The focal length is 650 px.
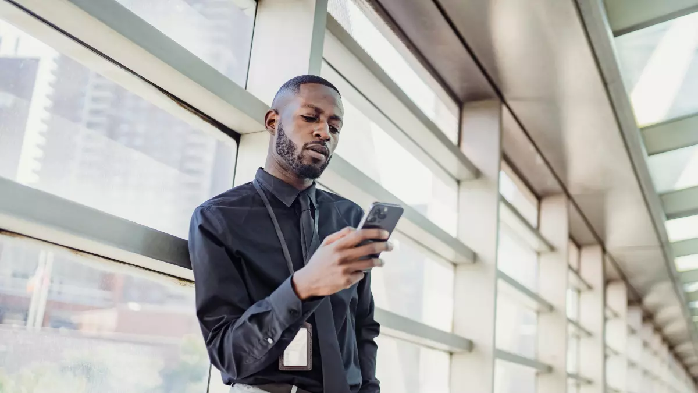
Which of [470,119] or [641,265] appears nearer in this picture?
[470,119]

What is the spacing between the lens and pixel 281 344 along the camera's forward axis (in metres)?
1.52

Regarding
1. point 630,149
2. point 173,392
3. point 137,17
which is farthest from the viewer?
point 630,149

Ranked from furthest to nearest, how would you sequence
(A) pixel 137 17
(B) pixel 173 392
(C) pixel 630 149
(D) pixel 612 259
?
(D) pixel 612 259 > (C) pixel 630 149 > (B) pixel 173 392 > (A) pixel 137 17

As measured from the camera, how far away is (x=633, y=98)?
5242 millimetres

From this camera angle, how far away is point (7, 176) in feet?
5.51

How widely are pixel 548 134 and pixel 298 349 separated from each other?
4.47m

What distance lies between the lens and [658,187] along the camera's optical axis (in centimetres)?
715

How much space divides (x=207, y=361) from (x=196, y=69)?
104 cm

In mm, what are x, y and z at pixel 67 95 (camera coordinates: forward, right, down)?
(1917, -827, -295)

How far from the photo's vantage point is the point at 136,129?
2.15m

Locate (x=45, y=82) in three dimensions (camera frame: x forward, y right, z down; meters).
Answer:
(1.85, -0.86, -0.32)

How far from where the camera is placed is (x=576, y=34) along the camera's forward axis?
389 centimetres

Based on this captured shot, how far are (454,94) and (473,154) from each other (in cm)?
50

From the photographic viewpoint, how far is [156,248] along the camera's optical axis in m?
1.93

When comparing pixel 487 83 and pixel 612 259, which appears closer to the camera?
pixel 487 83

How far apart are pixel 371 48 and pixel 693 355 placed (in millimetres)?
19360

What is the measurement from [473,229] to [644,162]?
6.79 feet

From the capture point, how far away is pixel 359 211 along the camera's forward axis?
211 cm

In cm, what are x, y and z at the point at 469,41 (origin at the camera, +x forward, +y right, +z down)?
(419, 77, -100)

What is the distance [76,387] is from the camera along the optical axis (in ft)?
6.13

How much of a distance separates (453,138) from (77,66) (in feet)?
11.9
